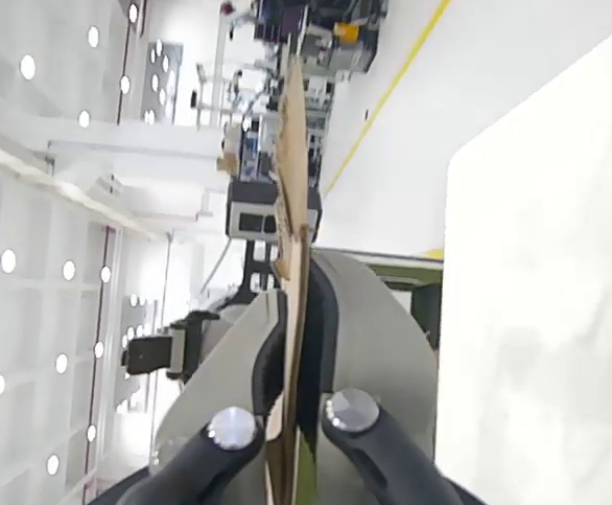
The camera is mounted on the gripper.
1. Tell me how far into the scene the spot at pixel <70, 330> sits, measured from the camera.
Approximately 6.90 m.
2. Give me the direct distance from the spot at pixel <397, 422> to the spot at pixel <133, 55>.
Approximately 7.89 m.
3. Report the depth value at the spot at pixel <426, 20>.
Approximately 2.88 m.
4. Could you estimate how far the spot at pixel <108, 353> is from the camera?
Approximately 7.23 m.
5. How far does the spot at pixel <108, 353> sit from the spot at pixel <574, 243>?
Approximately 7.64 m.
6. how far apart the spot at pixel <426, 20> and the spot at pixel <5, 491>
Approximately 6.43 m.
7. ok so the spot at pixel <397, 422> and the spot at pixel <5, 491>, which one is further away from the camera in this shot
The spot at pixel <5, 491>.
